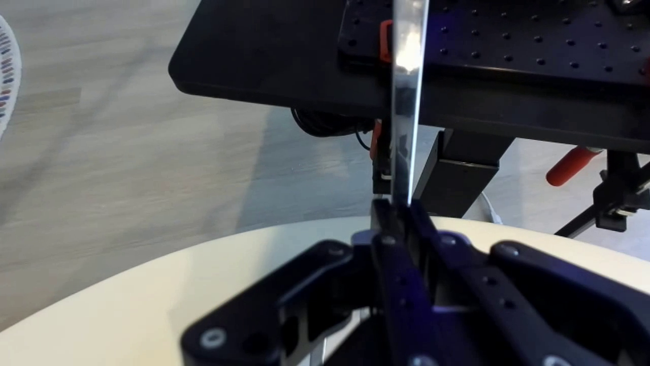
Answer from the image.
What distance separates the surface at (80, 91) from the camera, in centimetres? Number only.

139.0

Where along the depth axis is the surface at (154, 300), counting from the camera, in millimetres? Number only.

302

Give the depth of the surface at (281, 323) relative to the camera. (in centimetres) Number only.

9.4

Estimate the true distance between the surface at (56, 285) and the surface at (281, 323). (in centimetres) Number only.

125.2

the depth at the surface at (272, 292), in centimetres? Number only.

10.0

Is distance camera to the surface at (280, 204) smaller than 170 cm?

Yes

